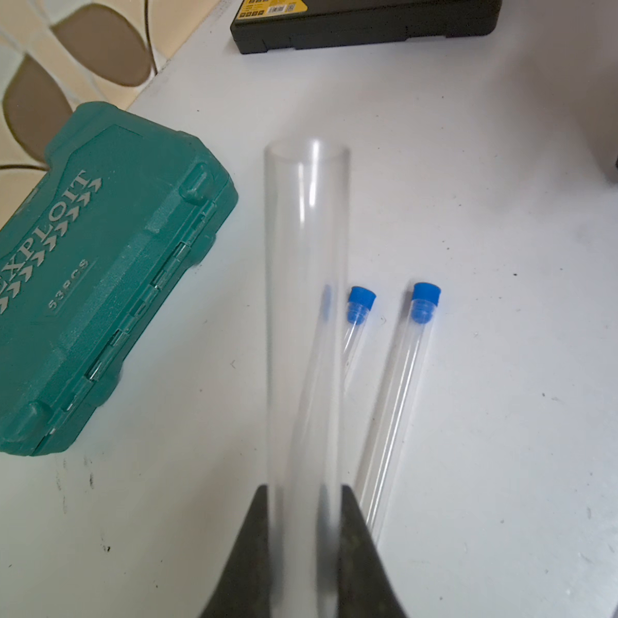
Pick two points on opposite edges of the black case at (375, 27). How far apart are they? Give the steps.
True size ~ 23.7 cm
Edge pixels: (230, 27), (495, 27)
Size in pixels = 495 - 230 = 265 px
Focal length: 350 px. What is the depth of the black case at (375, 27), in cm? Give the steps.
Depth = focal length * true size / size in pixels = 350 * 23.7 / 265 = 31.3 cm
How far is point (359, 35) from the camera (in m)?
0.305
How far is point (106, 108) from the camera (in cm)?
30.0
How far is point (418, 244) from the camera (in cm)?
22.8
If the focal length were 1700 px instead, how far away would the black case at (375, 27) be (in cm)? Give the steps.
Depth = focal length * true size / size in pixels = 1700 * 23.7 / 265 = 152.0 cm
